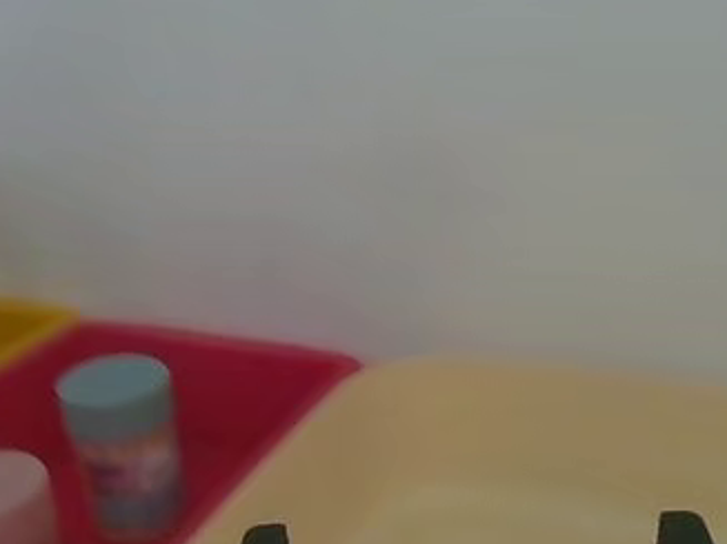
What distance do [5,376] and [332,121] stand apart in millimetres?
208

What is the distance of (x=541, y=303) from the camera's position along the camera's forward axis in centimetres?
41.8

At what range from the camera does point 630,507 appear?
40.7cm

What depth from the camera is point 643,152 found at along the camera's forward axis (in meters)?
0.373

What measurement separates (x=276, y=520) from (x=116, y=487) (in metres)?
0.096

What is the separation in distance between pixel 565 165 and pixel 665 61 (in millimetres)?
61

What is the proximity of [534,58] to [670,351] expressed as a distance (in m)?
0.147

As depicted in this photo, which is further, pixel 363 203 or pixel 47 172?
pixel 47 172

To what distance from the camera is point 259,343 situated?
1.564 feet

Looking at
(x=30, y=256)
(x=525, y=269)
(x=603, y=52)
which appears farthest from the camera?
(x=30, y=256)

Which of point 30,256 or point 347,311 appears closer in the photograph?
point 347,311

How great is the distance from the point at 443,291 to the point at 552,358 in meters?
0.064

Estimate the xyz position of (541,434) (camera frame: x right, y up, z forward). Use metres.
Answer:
(0.087, -0.079, 0.417)

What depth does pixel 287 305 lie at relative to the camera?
1.582ft

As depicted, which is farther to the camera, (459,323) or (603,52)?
(459,323)

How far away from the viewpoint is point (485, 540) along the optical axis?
16.07 inches

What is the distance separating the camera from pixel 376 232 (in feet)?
1.457

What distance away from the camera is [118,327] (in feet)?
1.652

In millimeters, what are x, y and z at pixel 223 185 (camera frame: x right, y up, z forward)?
(-72, 45, 472)

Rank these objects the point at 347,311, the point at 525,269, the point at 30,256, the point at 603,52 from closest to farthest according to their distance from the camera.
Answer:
the point at 603,52 → the point at 525,269 → the point at 347,311 → the point at 30,256

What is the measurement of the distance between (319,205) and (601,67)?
157 millimetres

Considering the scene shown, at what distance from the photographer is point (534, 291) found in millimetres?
418

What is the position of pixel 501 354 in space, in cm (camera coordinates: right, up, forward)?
(7.0, -4.2, 43.7)
